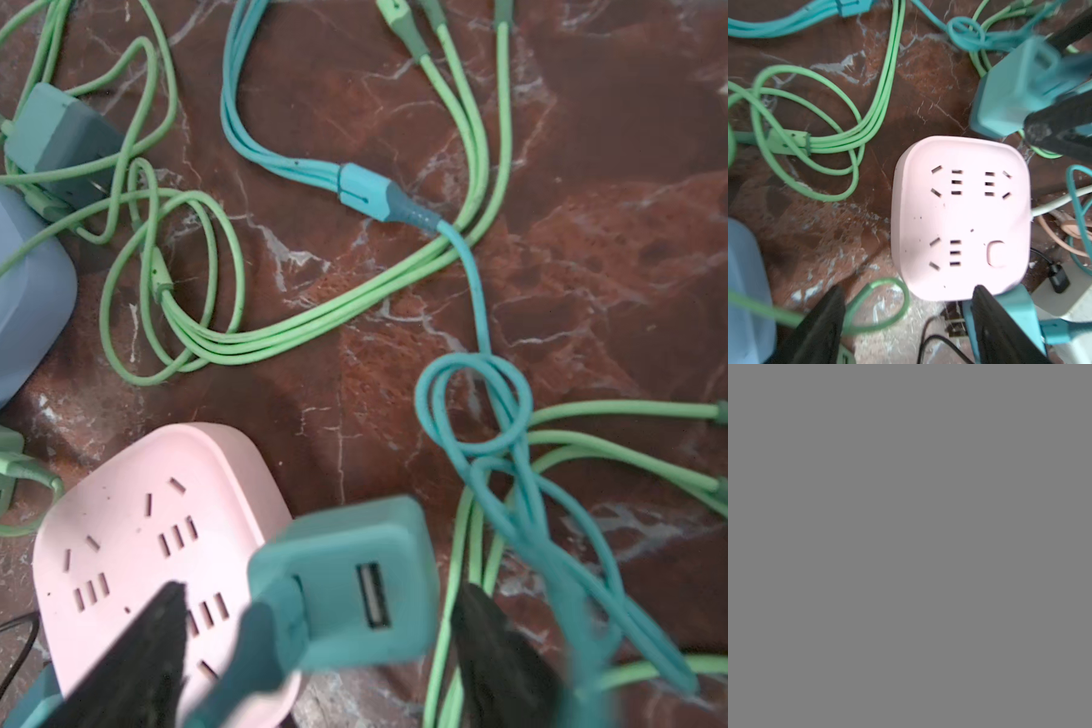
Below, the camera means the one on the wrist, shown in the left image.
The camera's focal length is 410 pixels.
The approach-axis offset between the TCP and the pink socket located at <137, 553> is four centimetres.
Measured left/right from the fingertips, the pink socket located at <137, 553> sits six centimetres left.
